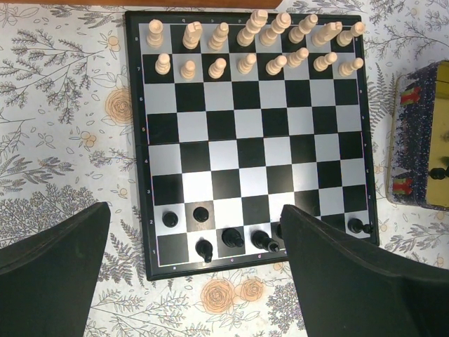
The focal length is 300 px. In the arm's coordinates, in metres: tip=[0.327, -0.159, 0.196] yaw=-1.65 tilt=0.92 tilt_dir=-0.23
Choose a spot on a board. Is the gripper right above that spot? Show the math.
Board: at (254, 140)
Going straight down, the gripper lands at: (166, 195)
Offset right in the picture: about 0.096 m
Offset up in the picture: about 0.061 m
Picture right, in the arm's axes = (cos(yaw), sin(yaw)) = (cos(-1.65), sin(-1.65)) = (-0.079, -0.997)
Picture up, in the arm's axes = (-sin(yaw), cos(yaw)) = (0.997, -0.079)
Move = offset right * picture right + offset up * picture up = 0.096 * (-0.079, -0.997) + 0.061 * (0.997, -0.079) = (0.053, -0.101) m
Target = tip + move = (0.327, -0.159) + (0.053, -0.101) = (0.380, -0.260) m
Distance to move = sqrt(0.053^2 + (-0.101)^2) = 0.114 m
Lined up (within 0.02 m)? 0.114 >= 0.02, so no
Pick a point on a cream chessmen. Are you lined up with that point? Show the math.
Cream chessmen: at (297, 33)
Going straight down, the gripper lands at: (166, 195)
Offset right in the picture: about 0.143 m
Offset up in the picture: about 0.181 m
Picture right, in the arm's axes = (cos(yaw), sin(yaw)) = (cos(-1.65), sin(-1.65)) = (-0.079, -0.997)
Picture up, in the arm's axes = (-sin(yaw), cos(yaw)) = (0.997, -0.079)
Move = offset right * picture right + offset up * picture up = 0.143 * (-0.079, -0.997) + 0.181 * (0.997, -0.079) = (0.169, -0.157) m
Target = tip + move = (0.327, -0.159) + (0.169, -0.157) = (0.496, -0.316) m
Distance to move = sqrt(0.169^2 + (-0.157)^2) = 0.231 m
Lined up (within 0.02 m)? 0.231 >= 0.02, so no
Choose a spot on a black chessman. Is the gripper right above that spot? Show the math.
Black chessman: at (262, 241)
Going straight down, the gripper lands at: (166, 195)
Offset right in the picture: about 0.100 m
Offset up in the picture: about -0.049 m
Picture right, in the arm's axes = (cos(yaw), sin(yaw)) = (cos(-1.65), sin(-1.65)) = (-0.079, -0.997)
Picture up, in the arm's axes = (-sin(yaw), cos(yaw)) = (0.997, -0.079)
Move = offset right * picture right + offset up * picture up = 0.100 * (-0.079, -0.997) + (-0.049) * (0.997, -0.079) = (-0.057, -0.096) m
Target = tip + move = (0.327, -0.159) + (-0.057, -0.096) = (0.270, -0.255) m
Distance to move = sqrt((-0.057)^2 + (-0.096)^2) = 0.112 m
Lined up (within 0.02 m)? 0.112 >= 0.02, so no
